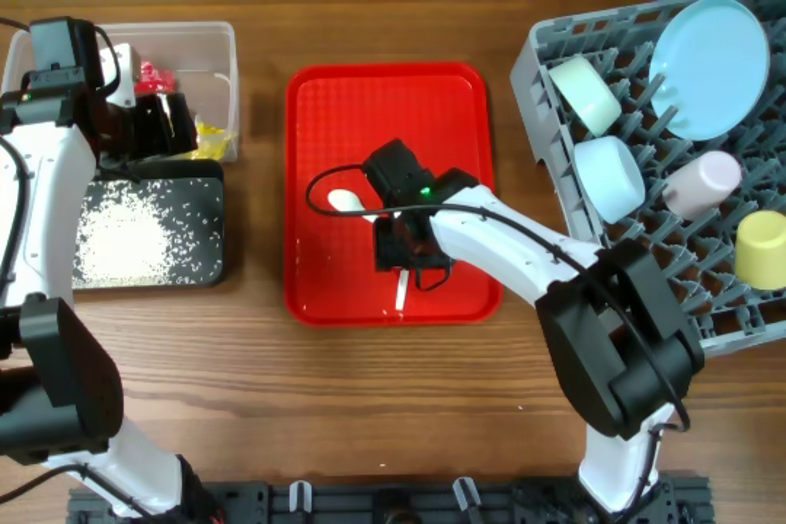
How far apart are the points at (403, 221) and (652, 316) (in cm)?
26.0
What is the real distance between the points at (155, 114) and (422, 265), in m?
0.36
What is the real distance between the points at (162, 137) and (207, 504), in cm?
41.0
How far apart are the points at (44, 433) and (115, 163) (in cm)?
36.6
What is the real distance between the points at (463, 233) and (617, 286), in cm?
14.5
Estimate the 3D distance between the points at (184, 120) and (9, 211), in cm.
29.5
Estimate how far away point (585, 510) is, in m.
0.70
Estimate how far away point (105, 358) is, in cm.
49.7
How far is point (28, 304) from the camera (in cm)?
43.7
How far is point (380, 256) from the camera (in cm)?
82.7
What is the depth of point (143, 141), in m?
0.73
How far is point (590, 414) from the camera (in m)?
0.51
